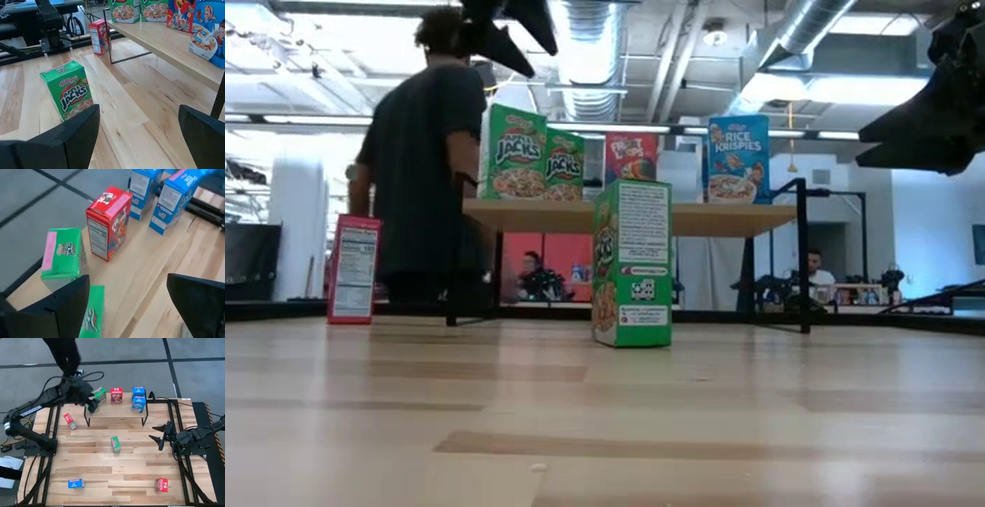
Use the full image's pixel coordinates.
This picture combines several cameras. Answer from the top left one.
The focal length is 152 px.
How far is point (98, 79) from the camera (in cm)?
47.5
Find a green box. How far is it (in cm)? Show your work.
Pixel: (70, 91)
Endpoints: (51, 97), (87, 79)
Apparent size = sqrt((87 - 51)^2 + (97 - 79)^2) = 40 px
Real size: about 7.2 cm
Distance = focal length * real size / apparent size = 152 * 7.2 / 40 = 27.4 cm
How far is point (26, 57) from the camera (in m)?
0.63
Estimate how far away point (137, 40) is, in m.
0.32
